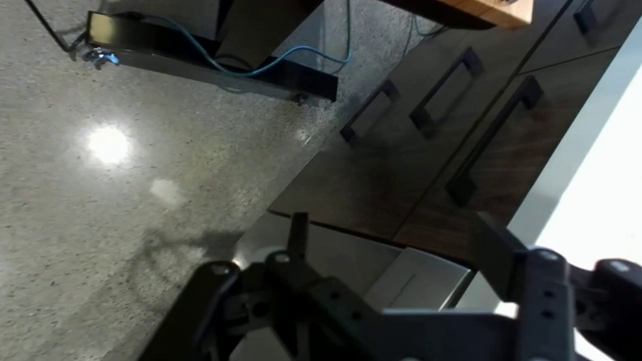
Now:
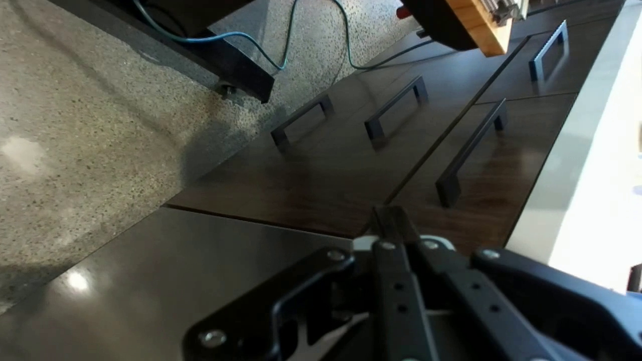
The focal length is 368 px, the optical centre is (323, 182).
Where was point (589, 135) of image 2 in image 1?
[607, 111]
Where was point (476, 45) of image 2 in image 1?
[494, 24]
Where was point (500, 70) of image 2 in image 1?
[556, 21]
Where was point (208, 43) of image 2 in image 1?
[272, 68]
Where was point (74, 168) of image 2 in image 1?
[199, 193]
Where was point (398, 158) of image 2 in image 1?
[436, 151]
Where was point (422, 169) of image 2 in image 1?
[452, 163]
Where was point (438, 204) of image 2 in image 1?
[455, 204]
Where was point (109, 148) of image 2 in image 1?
[219, 172]
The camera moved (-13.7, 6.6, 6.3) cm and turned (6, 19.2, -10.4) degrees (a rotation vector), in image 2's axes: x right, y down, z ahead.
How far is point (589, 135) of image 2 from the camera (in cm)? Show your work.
In image 1: (607, 111)
Lens distortion: small
Corrected for the turn = (607, 111) rotated by (-6, -19.2, 10.4) degrees = (448, 192)
Disparity in x = 448 - 589 = -141 px
Pixels from centre = 448 - 323 = 125 px
Depth = (focal length · move right - pixels from centre · move ahead) / disparity = (368 · (-13.7) - 125 · 6.3) / (-141) = (-5041.6 - 787.5) / (-141) = -5829.1 / (-141) = 41.3 cm
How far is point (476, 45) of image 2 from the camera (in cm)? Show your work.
In image 1: (494, 24)
Lens distortion: small
Corrected for the turn = (494, 24) rotated by (-6, -19.2, 10.4) degrees = (376, 99)
Disparity in x = 376 - 476 = -100 px
Pixels from centre = 376 - 323 = 53 px
Depth = (focal length · move right - pixels from centre · move ahead) / disparity = (368 · (-13.7) - 53 · 6.3) / (-100) = (-5041.6 - 333.9) / (-100) = -5375.5 / (-100) = 53.8 cm
